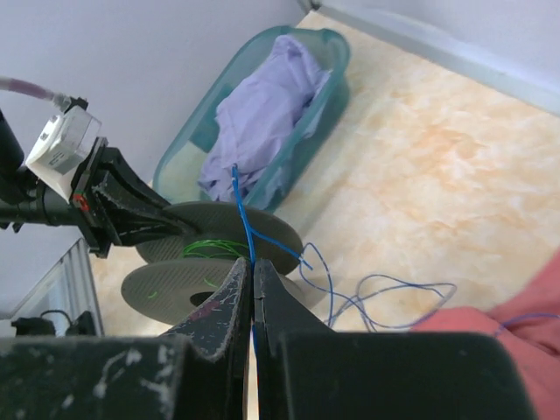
Distance of the spot at pixel x=504, y=388 from camera < 2 inches? (Y/N)
Y.
what depth is the spot at pixel x=494, y=220 at
Tell me briefly.
Estimated at 16.2 inches.
Where along the depth axis is the spot at pixel x=325, y=33, counting from the camera? Tell me briefly.
22.5 inches, roughly.
The spot at pixel x=463, y=41 or the spot at pixel x=226, y=212: which one is nearer the camera? Tell me briefly.
The closer one is the spot at pixel x=226, y=212.
How long would a straight line from the spot at pixel x=494, y=220 to the spot at pixel x=504, y=388 be? Tell me briefly.
I get 17.1 inches.
distance camera the spot at pixel x=20, y=247
Tell me briefly.
It's roughly 32.1 inches from the lens.
Camera-to-spot at pixel x=461, y=250 range? Tell me briefly.
About 16.4 inches from the camera.
